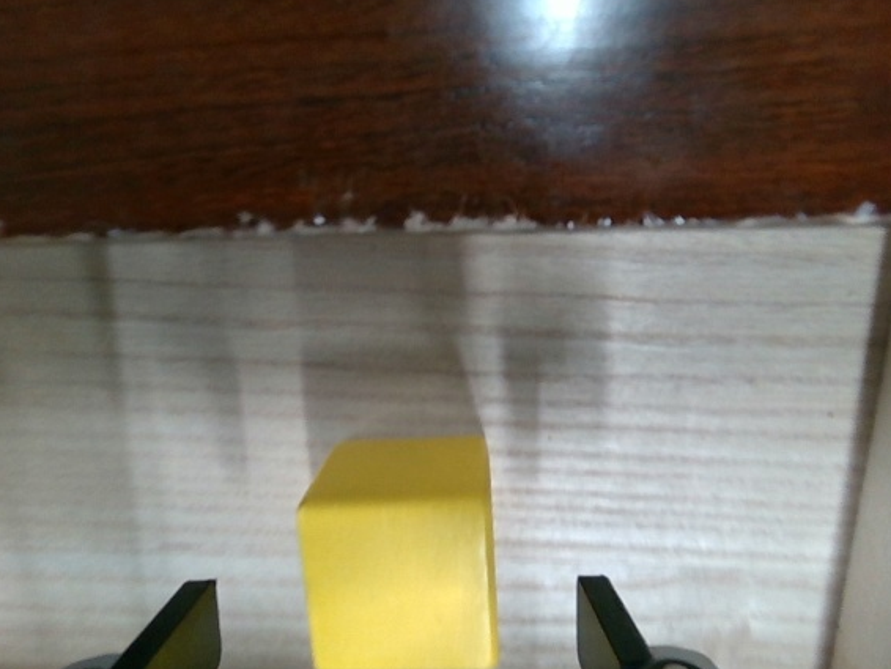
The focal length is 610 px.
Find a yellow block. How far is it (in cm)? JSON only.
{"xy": [394, 513], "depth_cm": 15.1}
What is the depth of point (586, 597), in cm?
13.6
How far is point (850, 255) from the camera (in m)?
0.18
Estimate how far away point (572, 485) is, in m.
0.20
